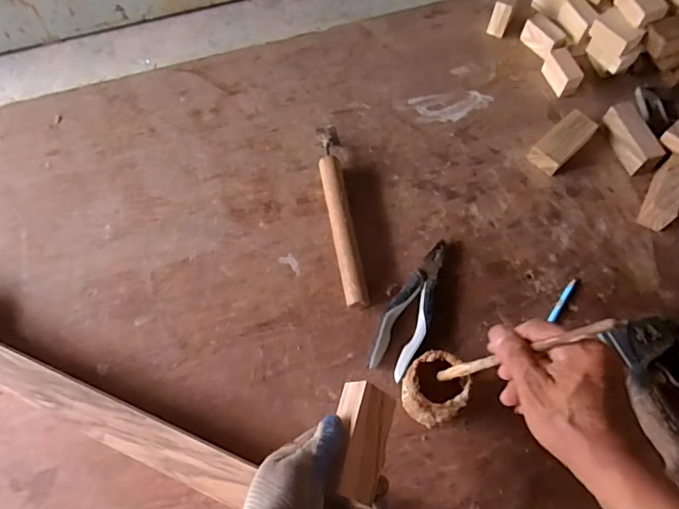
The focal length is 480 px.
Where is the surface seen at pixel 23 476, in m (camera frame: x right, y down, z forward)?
(-0.376, 0.265, 0.572)

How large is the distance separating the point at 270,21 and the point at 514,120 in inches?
64.57

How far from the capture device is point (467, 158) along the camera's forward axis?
0.75 meters

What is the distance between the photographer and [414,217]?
703mm

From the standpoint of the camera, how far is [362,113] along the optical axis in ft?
2.59

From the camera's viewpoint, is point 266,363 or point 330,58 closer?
point 266,363

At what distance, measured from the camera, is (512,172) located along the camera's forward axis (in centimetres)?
73.4

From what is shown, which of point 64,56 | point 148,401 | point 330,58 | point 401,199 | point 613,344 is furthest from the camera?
point 64,56

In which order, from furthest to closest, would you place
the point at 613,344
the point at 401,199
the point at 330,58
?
the point at 330,58
the point at 401,199
the point at 613,344

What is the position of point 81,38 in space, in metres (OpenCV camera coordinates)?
(-1.123, -0.940, 2.086)

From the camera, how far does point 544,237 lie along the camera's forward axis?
0.68m

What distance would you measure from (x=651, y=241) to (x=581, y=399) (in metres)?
0.44

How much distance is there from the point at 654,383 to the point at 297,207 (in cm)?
50.2

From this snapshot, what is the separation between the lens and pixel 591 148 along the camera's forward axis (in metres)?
0.75

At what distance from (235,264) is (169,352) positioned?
0.481 ft

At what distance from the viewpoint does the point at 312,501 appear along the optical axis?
0.37 meters

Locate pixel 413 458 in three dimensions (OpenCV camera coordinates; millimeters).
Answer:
(87, 238, 559)

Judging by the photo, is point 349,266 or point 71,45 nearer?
point 349,266

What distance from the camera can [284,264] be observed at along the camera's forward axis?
67.8cm

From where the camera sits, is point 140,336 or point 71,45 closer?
point 140,336

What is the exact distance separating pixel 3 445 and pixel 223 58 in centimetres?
66.6

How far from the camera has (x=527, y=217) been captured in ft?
2.29

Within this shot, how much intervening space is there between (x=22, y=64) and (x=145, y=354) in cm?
196.8
